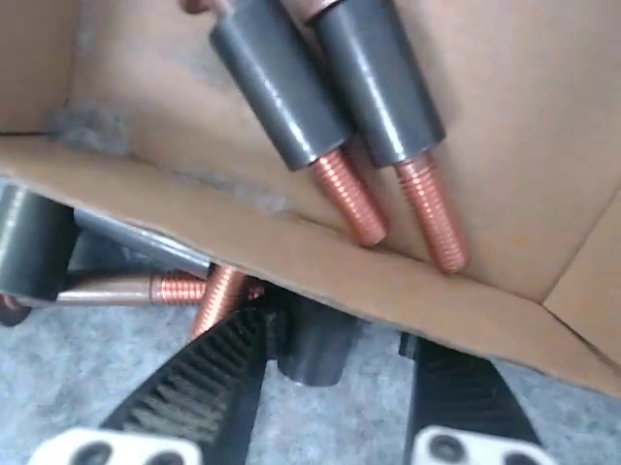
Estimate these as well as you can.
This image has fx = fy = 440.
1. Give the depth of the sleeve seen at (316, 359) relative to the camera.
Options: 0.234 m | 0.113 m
0.113 m
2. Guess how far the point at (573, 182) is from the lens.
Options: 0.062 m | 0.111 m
0.111 m
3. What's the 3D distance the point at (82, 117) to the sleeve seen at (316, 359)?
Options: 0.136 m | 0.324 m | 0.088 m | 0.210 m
0.088 m
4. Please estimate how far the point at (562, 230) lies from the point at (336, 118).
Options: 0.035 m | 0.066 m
0.066 m
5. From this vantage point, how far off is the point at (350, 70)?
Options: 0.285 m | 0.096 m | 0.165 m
0.096 m
